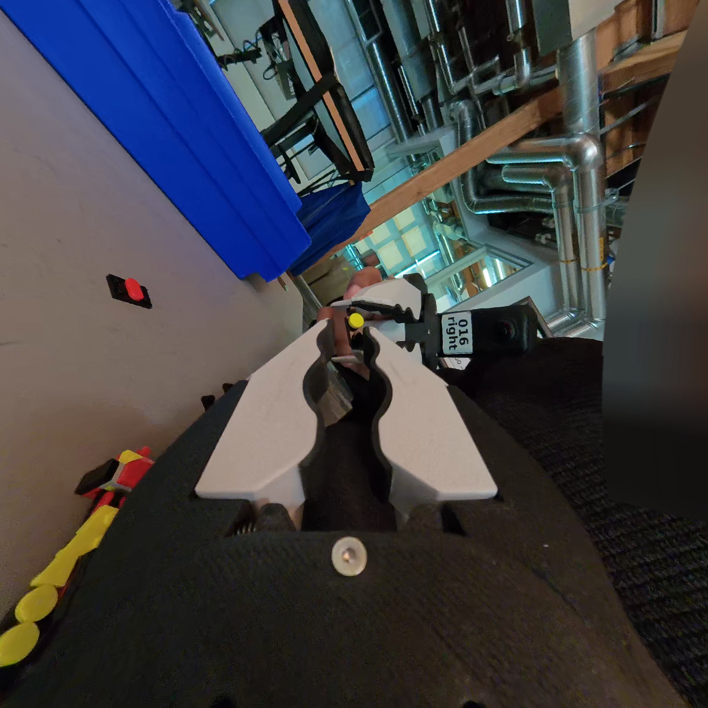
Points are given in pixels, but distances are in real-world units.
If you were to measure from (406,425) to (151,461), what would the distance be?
118mm

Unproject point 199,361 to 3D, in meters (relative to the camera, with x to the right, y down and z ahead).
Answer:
(-0.114, 0.005, 0.219)

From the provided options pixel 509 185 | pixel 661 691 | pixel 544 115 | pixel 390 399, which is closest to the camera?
pixel 661 691

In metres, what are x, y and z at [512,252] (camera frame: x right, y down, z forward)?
(1.839, -1.178, 3.456)

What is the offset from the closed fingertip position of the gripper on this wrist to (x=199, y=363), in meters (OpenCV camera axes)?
(-0.113, 0.022, 0.065)

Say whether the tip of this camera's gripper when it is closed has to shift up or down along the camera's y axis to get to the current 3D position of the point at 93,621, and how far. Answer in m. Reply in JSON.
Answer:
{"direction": "down", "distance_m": 0.056}

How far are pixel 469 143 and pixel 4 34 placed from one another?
9.910 ft

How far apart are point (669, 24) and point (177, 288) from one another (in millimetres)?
3716

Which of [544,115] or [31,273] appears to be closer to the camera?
[31,273]

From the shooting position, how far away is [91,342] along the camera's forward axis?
15.0cm

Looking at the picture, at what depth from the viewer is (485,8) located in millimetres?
2955

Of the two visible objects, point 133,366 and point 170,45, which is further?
point 170,45

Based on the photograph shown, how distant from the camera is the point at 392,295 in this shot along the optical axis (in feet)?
0.603

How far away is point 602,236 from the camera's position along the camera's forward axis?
2.286m

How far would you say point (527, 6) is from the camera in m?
2.075

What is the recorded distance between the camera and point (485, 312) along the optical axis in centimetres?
26.5

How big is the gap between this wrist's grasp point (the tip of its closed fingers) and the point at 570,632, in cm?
12.7

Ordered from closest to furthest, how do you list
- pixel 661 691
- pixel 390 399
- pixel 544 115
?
pixel 661 691
pixel 390 399
pixel 544 115

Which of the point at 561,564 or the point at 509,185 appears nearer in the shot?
the point at 561,564

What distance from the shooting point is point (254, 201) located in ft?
1.019

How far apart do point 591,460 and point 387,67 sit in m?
6.730

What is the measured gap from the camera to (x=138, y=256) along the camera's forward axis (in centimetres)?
21.7

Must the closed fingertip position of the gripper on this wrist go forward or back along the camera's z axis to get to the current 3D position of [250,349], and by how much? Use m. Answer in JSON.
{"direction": "forward", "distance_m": 0.148}

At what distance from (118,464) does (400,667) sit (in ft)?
0.412

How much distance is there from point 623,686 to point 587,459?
0.173m

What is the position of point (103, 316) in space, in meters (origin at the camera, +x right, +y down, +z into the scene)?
(-0.139, -0.021, 0.165)

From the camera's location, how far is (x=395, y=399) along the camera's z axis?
0.290ft
